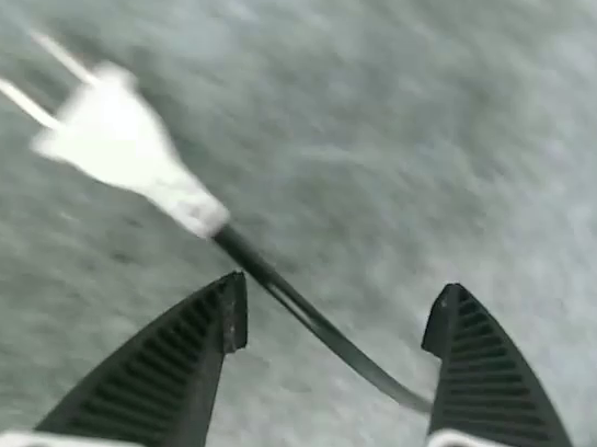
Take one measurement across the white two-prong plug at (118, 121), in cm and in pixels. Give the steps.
Actual size ≈ 2.3 cm
Endpoints: (91, 176), (134, 91)
Size in pixels = √((134 - 91)² + (176 - 91)²) = 95 px
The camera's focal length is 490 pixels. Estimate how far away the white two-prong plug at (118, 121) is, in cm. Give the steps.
Depth = focal length × actual size / size in pixels = 490 × 2.3 / 95 = 11.9 cm
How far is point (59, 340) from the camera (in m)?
0.132
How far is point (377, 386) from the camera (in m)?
0.164
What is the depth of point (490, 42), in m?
0.141
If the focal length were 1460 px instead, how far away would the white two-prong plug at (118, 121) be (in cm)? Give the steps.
Depth = focal length × actual size / size in pixels = 1460 × 2.3 / 95 = 35.3 cm
